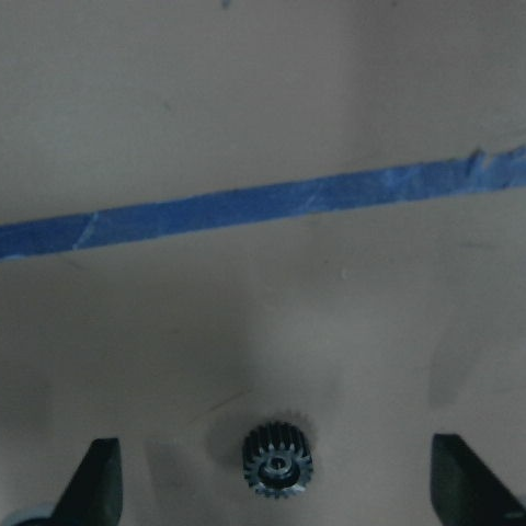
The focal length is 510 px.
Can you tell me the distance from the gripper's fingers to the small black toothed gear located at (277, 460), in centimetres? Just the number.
0.5
